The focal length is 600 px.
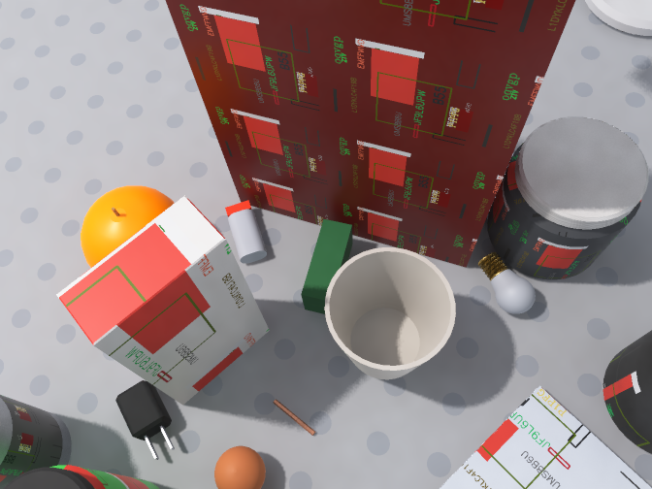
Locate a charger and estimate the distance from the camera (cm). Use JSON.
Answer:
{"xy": [145, 413], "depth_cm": 42.3}

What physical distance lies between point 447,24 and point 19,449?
0.351 m

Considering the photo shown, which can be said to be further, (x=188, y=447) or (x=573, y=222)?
(x=188, y=447)

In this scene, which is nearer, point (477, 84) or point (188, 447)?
point (477, 84)

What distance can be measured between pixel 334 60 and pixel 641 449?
334 millimetres

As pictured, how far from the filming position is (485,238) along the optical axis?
493 mm

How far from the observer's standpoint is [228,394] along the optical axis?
0.450 m

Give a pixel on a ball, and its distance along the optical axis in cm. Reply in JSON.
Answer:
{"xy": [240, 470], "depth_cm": 39.4}

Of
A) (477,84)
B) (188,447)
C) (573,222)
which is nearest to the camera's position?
(477,84)

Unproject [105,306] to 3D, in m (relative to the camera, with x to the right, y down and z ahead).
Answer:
(-0.114, 0.032, 0.303)

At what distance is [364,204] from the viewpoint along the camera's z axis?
445mm

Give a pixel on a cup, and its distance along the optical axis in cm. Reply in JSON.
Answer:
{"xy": [389, 310], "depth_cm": 46.7}

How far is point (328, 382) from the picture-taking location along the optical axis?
1.478 feet

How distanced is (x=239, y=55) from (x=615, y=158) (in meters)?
0.253

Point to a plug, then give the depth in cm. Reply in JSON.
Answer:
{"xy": [245, 232], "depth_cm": 48.8}

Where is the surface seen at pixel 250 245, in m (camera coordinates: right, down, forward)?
(-0.061, 0.001, 0.483)

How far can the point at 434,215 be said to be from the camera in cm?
42.6

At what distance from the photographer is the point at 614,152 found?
1.331 ft

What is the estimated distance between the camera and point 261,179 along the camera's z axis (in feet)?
1.525

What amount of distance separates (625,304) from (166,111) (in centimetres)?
42.8

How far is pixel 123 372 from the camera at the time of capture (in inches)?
18.17
